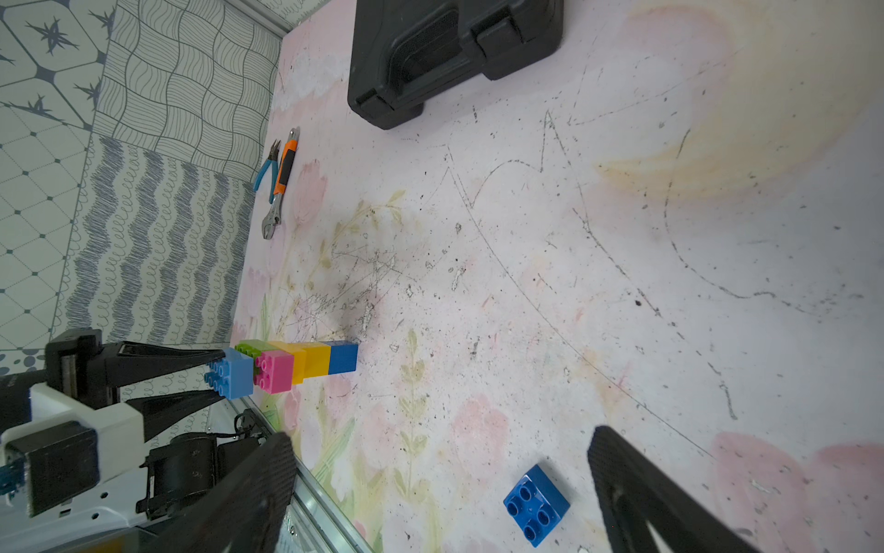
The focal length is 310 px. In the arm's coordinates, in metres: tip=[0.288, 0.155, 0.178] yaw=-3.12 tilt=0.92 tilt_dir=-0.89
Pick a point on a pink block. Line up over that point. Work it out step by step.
Pink block: at (286, 366)
Spot straight below the gripper: (583, 389)
Offset right in the picture: about -0.246 m
Offset up in the picture: about 0.007 m
Picture right, in the arm's axes = (cos(yaw), sin(yaw)) = (cos(-3.12), sin(-3.12)) = (-1.000, -0.022)
Picture up, in the arm's axes = (-sin(yaw), cos(yaw)) = (0.022, -1.000)
Move = offset right * picture right + offset up * picture up = -0.246 * (-1.000, -0.022) + 0.007 * (0.022, -1.000) = (0.246, -0.002) m
New position = tip + move = (0.288, 0.155) + (0.246, -0.002) = (0.534, 0.153) m
Length of the move = sqrt(0.246^2 + (-0.002)^2) = 0.246 m
Lined up to begin with (within 0.02 m)? 0.246 >= 0.02, so no
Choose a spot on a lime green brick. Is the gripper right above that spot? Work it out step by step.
Lime green brick: at (248, 346)
Spot straight below the gripper: (583, 389)
Offset right in the picture: about -0.296 m
Offset up in the picture: about 0.024 m
Picture right, in the arm's axes = (cos(yaw), sin(yaw)) = (cos(-3.12), sin(-3.12)) = (-1.000, -0.022)
Picture up, in the arm's axes = (-sin(yaw), cos(yaw)) = (0.022, -1.000)
Move = offset right * picture right + offset up * picture up = -0.296 * (-1.000, -0.022) + 0.024 * (0.022, -1.000) = (0.297, -0.017) m
New position = tip + move = (0.288, 0.155) + (0.297, -0.017) = (0.585, 0.138) m
Length of the move = sqrt(0.297^2 + (-0.017)^2) = 0.297 m
Lined up (within 0.02 m)? 0.297 >= 0.02, so no
